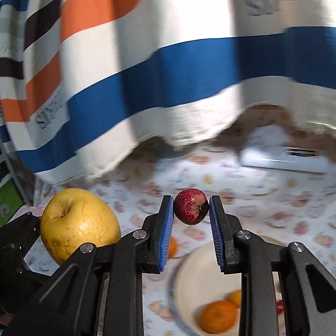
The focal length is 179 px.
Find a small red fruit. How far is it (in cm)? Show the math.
Position in the image: (191, 206)
Edge pixels: (191, 188), (191, 225)
Size in pixels = 225 − 188 = 37 px
True size ≈ 2.6 cm
Depth = focal length × true size / size in pixels = 179 × 2.6 / 37 = 12.6 cm
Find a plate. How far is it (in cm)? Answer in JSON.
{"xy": [191, 278], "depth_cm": 22.7}
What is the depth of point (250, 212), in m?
0.29
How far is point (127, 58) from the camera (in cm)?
20.2
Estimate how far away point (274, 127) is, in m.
0.32
